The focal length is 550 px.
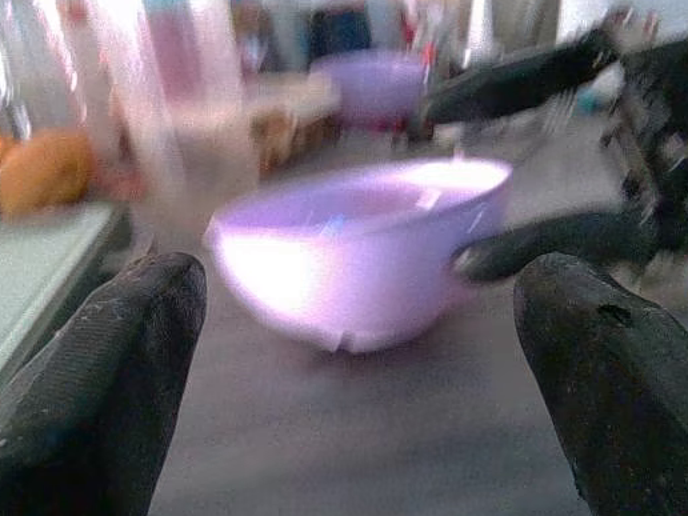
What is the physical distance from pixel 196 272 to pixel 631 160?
200mm

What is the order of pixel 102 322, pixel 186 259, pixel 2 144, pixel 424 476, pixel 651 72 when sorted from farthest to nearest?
pixel 2 144 → pixel 651 72 → pixel 424 476 → pixel 186 259 → pixel 102 322

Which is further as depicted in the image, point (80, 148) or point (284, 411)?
point (80, 148)

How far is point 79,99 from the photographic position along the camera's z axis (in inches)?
18.72

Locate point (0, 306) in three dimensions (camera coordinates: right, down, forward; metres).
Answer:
(-0.187, 0.026, 0.286)

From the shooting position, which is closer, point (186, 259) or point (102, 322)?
point (102, 322)

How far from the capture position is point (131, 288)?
0.248 ft

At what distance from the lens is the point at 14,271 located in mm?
325

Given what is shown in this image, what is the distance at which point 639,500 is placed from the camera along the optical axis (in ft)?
0.216

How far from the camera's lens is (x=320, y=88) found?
1.678 ft

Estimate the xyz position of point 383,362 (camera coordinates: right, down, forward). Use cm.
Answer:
(1.7, 4.6, 24.0)

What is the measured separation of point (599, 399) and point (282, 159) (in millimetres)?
459

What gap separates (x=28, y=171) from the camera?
0.443 metres

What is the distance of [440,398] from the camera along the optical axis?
21.7cm

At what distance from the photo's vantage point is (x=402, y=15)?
2.264 feet

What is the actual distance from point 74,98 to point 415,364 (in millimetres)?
413

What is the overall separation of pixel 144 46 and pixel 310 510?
0.294 meters

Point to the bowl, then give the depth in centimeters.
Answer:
[355, 255], 19.2 centimeters
